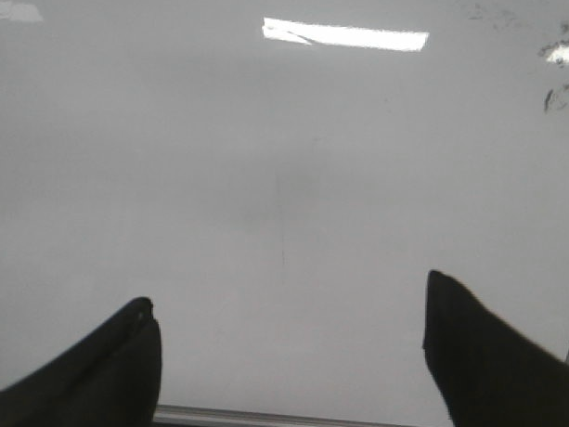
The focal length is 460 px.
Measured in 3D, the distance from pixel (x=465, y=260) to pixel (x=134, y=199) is 10.3 inches.
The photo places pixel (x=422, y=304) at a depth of 14.7 inches.
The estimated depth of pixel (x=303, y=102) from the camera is 12.8 inches.
